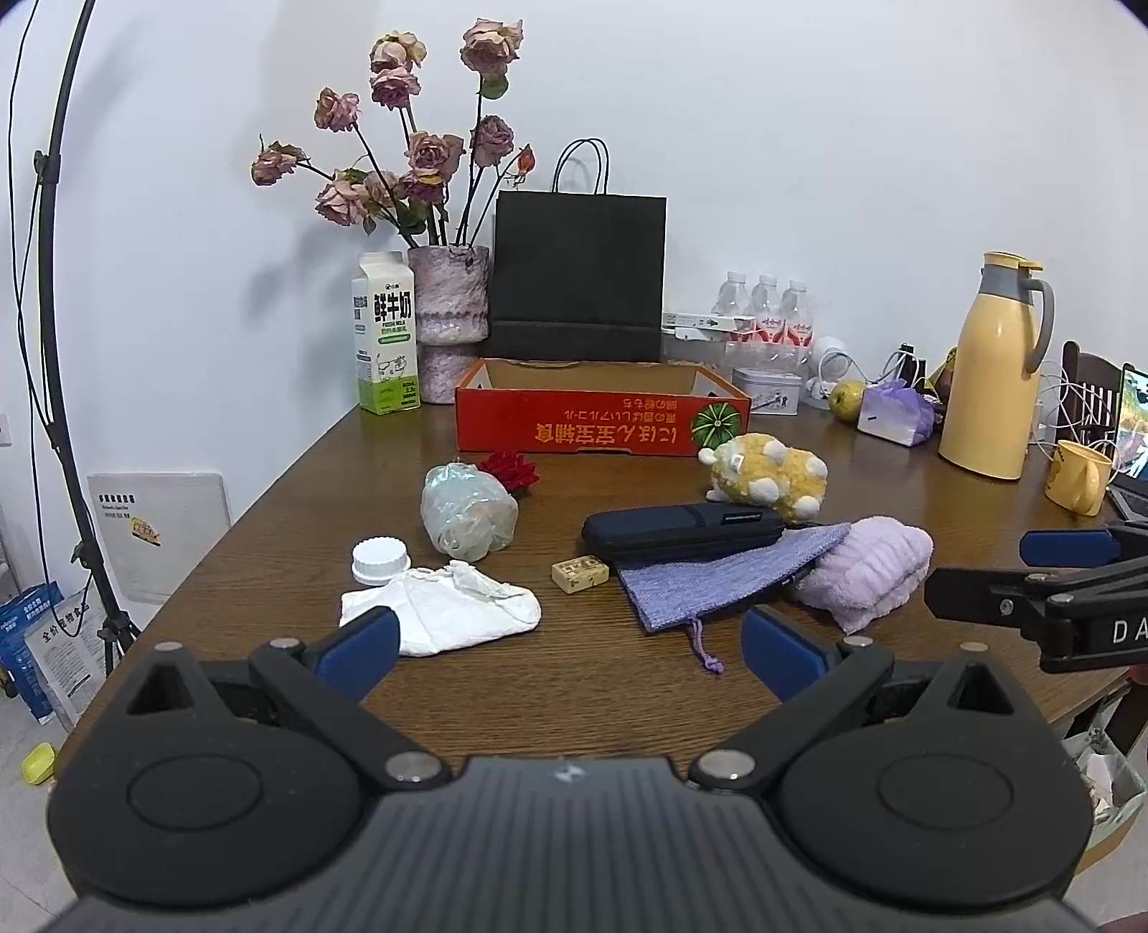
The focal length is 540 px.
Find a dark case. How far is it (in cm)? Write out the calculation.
Location: (707, 530)
Edge pixels: (680, 505), (685, 559)
Size in the image = √((685 - 680)² + (559 - 505)²) = 54 px
True size ≈ 3.8 cm
Depth = focal length · true size / size in the image = 540 · 3.8 / 54 = 38.0 cm
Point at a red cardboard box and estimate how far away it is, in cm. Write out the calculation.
Location: (664, 410)
Edge pixels: (456, 404), (748, 411)
Size in the image = √((748 - 456)² + (411 - 404)²) = 292 px
True size ≈ 32.5 cm
Depth = focal length · true size / size in the image = 540 · 32.5 / 292 = 60.1 cm
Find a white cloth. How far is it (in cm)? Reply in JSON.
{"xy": [452, 607], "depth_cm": 29.6}
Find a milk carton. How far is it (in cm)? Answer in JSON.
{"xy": [384, 283], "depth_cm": 68.1}
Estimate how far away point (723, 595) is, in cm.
30.0
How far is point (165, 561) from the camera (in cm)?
95.2
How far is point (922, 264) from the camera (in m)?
0.879
